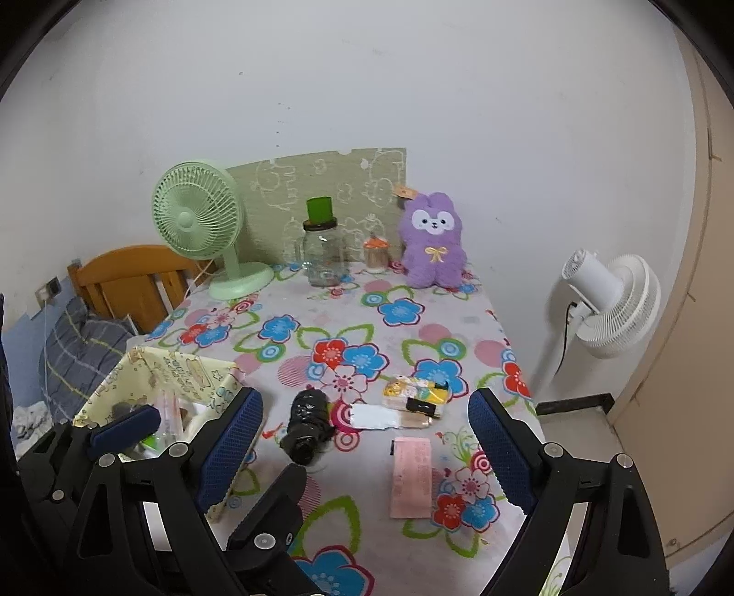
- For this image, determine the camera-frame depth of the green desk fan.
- 0.45 m
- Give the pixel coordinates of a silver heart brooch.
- I can't tell, because I don't see any silver heart brooch.
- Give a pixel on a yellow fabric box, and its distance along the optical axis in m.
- (184, 367), 0.29 m
